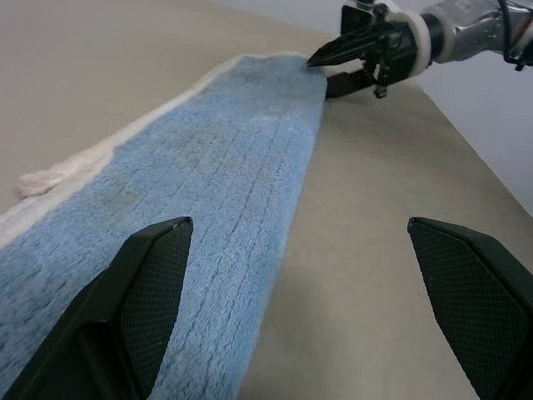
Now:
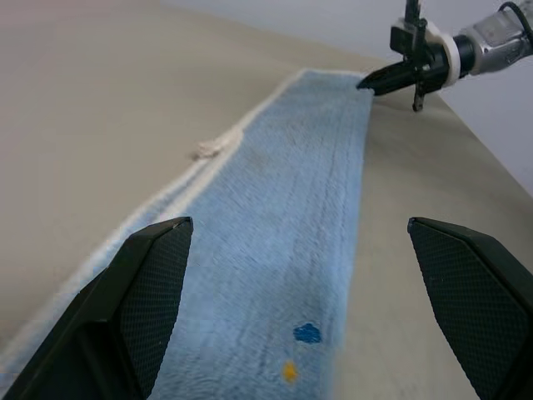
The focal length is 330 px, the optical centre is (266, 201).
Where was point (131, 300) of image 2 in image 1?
on the gripper
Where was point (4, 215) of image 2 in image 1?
out of view
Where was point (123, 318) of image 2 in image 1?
on the gripper
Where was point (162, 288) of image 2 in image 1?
on the gripper
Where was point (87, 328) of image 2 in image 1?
on the gripper
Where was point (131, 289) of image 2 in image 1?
on the gripper
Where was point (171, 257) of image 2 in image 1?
on the gripper
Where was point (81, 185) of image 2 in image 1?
out of view
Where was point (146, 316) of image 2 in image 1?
on the gripper
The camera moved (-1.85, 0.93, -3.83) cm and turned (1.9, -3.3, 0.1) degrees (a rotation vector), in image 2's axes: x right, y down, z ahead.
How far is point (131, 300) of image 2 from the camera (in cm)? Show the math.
Match in image 1: it moves with the camera, so can't triangulate
Depth ≈ 6.3 cm
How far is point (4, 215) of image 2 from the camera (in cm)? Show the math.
Match in image 1: out of view, so can't triangulate
Depth ≈ 17.2 cm
